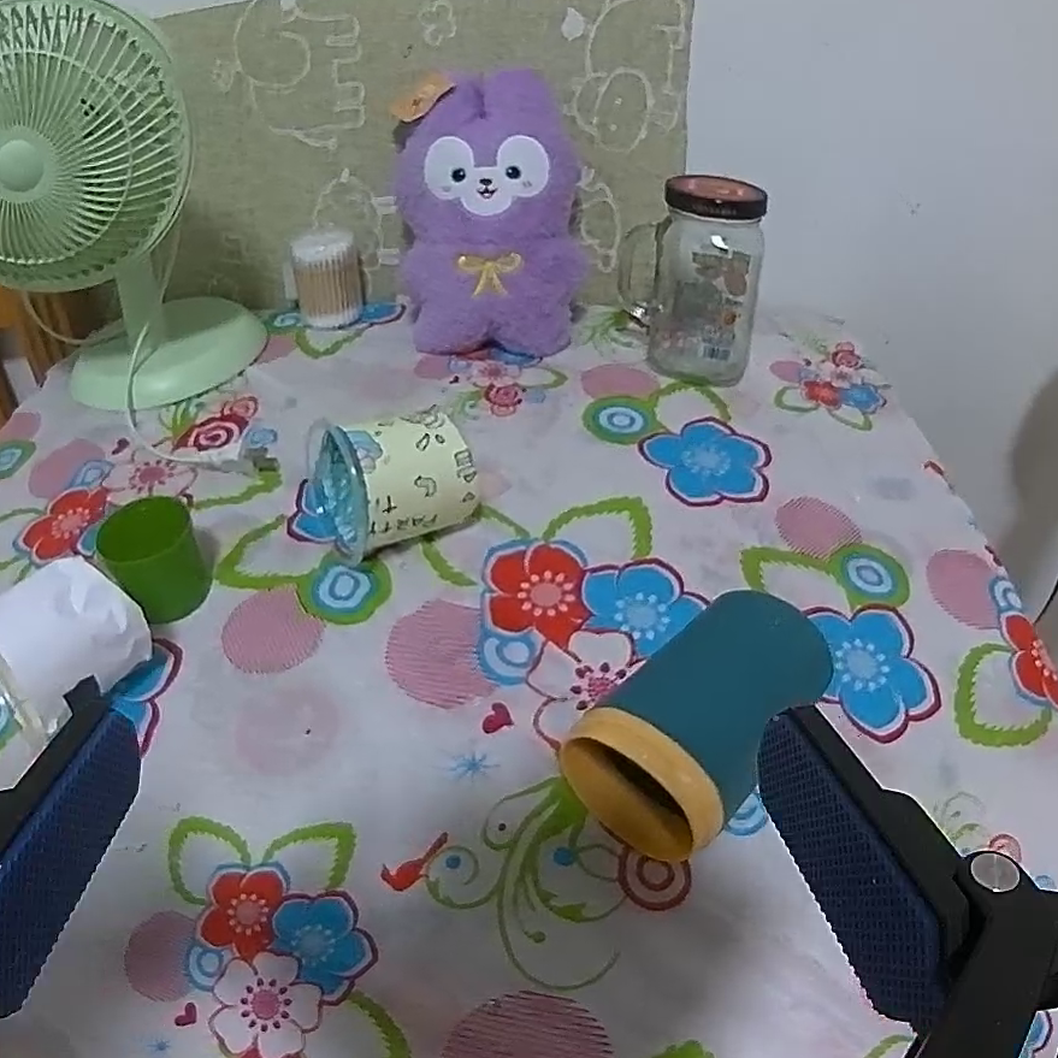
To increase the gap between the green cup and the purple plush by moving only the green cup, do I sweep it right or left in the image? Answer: left
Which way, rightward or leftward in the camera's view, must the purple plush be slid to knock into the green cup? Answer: leftward
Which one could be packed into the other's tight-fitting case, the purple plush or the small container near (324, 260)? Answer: the small container
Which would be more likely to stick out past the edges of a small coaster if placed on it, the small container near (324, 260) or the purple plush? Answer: the purple plush
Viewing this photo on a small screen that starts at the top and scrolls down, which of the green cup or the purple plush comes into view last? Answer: the green cup
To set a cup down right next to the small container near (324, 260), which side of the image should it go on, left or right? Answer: left
